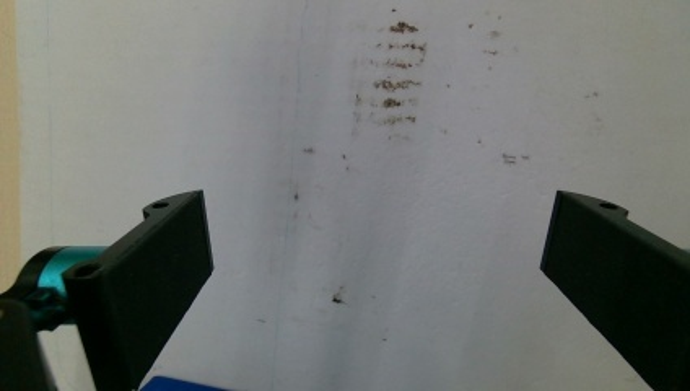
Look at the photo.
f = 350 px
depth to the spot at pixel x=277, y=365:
25.4 cm
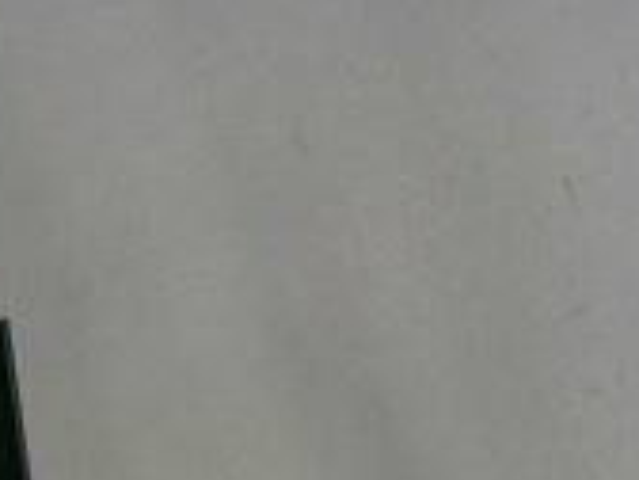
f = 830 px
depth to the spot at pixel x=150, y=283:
27.9 cm
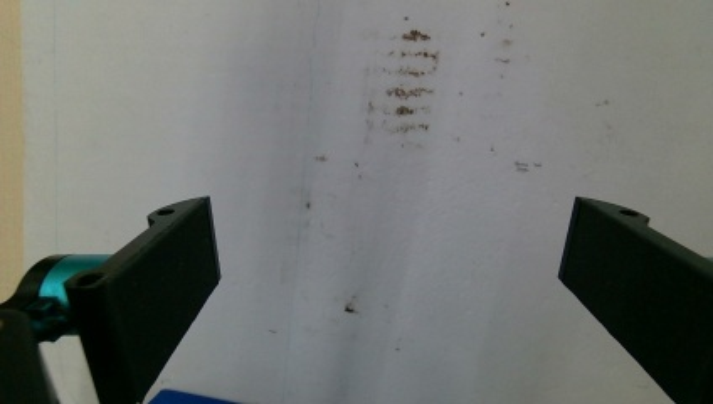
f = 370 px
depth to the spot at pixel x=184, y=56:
23.7 cm
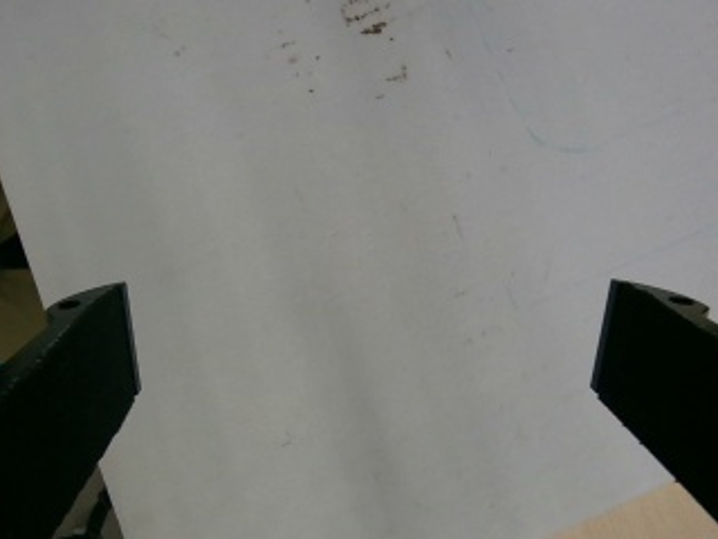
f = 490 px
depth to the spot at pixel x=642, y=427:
9.2 cm
